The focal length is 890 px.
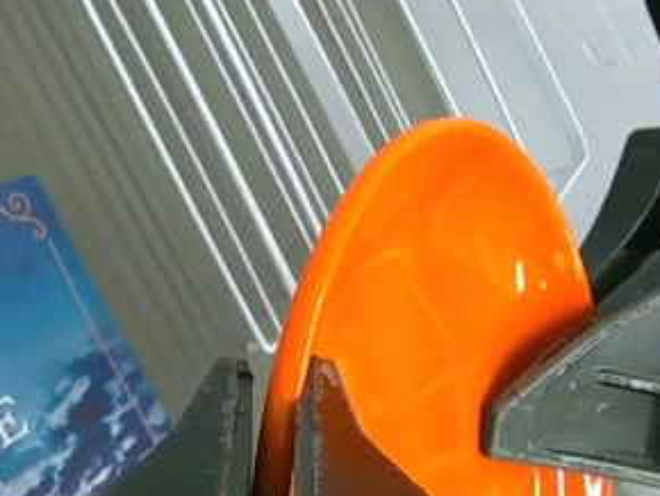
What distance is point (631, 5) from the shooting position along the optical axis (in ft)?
2.37

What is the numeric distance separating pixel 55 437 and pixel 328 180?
0.950ft

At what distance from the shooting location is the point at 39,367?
0.914ft

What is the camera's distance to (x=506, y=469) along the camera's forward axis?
21.8cm

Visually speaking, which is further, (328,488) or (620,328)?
(620,328)

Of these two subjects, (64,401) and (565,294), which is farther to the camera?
(64,401)

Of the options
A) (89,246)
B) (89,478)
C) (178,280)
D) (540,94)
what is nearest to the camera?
(89,478)

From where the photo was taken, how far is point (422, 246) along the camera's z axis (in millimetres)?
186

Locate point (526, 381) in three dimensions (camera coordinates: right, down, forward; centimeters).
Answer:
(4.6, 3.1, 21.1)

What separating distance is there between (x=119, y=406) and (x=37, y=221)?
0.225ft

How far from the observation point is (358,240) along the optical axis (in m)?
0.16

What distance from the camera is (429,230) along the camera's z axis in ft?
0.61

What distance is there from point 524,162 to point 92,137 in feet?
0.76

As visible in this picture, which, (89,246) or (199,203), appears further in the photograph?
(199,203)

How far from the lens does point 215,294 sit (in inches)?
16.04

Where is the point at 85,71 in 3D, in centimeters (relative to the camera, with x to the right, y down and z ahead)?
(-10.9, -7.8, 38.8)

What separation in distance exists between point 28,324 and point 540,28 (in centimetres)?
58.6

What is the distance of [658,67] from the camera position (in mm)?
727

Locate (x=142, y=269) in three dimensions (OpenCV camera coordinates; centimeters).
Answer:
(-8.0, 0.9, 37.3)

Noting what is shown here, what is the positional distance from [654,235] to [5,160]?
230 millimetres

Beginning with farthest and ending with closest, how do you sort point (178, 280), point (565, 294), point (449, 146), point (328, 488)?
1. point (178, 280)
2. point (565, 294)
3. point (449, 146)
4. point (328, 488)

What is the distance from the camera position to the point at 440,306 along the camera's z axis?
0.19 m

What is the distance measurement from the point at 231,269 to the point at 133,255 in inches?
2.50
